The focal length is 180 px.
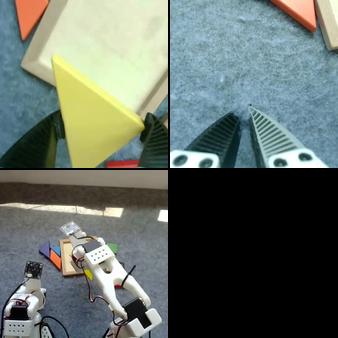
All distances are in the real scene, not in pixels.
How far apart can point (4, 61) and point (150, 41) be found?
0.126 m

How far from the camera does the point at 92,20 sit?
0.487 ft

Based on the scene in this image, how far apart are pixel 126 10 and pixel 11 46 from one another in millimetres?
99

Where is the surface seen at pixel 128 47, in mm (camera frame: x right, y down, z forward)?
(38, -31, 156)

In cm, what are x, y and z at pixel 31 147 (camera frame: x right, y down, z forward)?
(-2.5, 3.1, 8.9)

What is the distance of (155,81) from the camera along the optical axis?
0.163 metres

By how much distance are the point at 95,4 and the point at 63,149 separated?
137mm

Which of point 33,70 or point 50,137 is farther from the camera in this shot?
point 33,70

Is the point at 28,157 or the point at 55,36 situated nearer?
the point at 28,157

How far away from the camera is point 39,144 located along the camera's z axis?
3.64 inches

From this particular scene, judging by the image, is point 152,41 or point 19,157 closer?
point 19,157

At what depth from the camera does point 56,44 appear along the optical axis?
15.1 centimetres

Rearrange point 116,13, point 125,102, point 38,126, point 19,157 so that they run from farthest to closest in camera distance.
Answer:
point 125,102, point 116,13, point 38,126, point 19,157

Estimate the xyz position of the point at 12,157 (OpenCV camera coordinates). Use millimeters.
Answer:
(-31, 32, 81)

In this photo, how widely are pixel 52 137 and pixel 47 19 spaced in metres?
0.090

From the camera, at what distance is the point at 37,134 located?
0.099 metres

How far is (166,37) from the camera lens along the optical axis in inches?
6.05

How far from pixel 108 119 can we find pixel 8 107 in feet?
0.351

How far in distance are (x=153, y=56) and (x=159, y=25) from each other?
0.082 ft

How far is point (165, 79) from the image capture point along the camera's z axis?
15.7 centimetres

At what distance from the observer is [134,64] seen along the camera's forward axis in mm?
160

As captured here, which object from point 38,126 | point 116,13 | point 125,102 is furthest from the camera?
point 125,102

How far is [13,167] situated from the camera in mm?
77
